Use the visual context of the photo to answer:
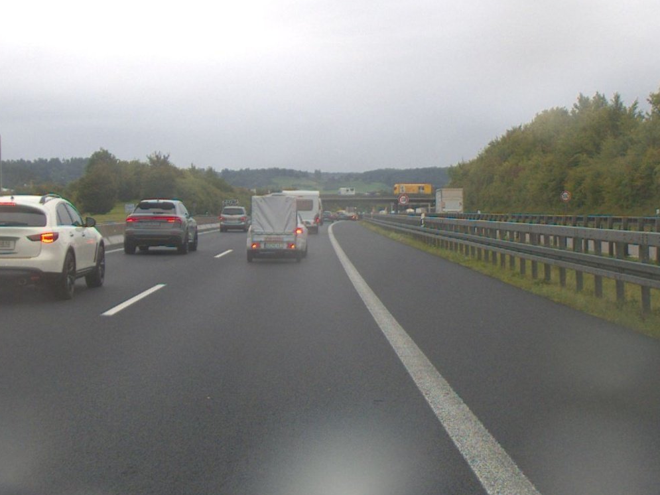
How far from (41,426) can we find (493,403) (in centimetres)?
338

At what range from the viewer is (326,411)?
826 cm

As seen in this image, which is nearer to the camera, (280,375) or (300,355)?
(280,375)

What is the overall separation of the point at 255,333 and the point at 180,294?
5666 mm

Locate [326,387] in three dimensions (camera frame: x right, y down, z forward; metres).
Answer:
(-0.03, 1.14, 9.24)

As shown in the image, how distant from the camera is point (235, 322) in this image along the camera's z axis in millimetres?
14444

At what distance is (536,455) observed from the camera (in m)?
6.76

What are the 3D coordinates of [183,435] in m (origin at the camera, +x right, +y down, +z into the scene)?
(-0.99, 1.21, 7.29)

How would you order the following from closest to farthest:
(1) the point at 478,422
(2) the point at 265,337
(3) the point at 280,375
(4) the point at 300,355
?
1. (1) the point at 478,422
2. (3) the point at 280,375
3. (4) the point at 300,355
4. (2) the point at 265,337

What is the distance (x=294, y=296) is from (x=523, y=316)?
4.33 metres

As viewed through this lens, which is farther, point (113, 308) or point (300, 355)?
point (113, 308)

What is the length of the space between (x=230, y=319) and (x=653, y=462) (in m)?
8.65

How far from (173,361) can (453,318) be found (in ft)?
18.0

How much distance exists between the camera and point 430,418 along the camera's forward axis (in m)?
7.94

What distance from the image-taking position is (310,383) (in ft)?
31.2

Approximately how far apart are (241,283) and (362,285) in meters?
2.42

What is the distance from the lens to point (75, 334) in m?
12.9

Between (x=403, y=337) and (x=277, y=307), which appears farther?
(x=277, y=307)

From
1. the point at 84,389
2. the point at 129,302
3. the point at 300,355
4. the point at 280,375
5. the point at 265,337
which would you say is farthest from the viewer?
the point at 129,302

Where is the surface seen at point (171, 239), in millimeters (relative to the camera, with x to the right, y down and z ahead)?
(-5029, -247, 34023)

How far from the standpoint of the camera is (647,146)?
243 feet

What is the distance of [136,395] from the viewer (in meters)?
8.81

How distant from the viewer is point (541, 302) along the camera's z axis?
18074 millimetres
